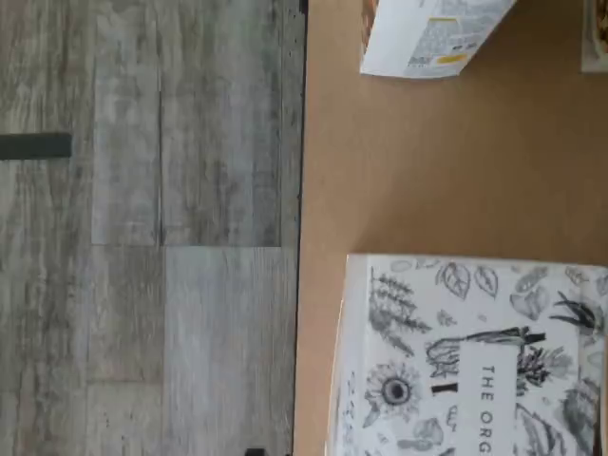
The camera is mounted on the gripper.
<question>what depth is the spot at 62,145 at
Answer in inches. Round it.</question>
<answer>That's 16 inches.</answer>
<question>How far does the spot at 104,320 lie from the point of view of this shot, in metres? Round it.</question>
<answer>Depth: 0.41 metres.</answer>
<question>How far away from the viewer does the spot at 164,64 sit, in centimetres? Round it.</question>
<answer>It's 41 centimetres away.</answer>
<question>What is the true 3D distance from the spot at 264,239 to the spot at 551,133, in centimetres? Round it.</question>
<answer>I get 20 centimetres.</answer>
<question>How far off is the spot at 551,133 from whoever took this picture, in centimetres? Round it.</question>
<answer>Looks like 33 centimetres.</answer>
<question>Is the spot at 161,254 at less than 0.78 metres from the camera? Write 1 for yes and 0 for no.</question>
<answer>1</answer>
